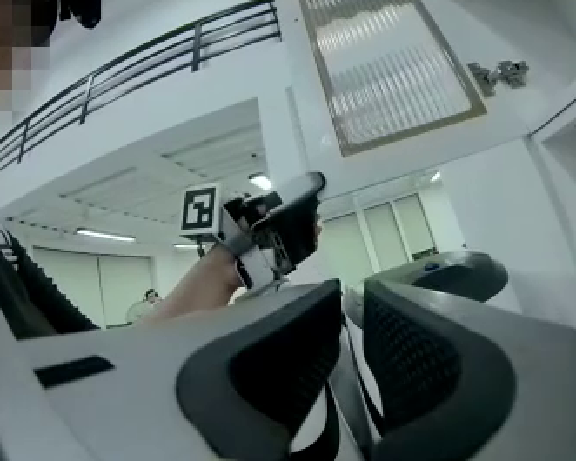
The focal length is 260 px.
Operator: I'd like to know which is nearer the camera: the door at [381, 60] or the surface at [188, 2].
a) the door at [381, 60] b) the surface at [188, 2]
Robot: a
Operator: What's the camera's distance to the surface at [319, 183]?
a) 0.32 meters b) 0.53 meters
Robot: a
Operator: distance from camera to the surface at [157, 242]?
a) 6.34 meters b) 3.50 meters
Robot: a
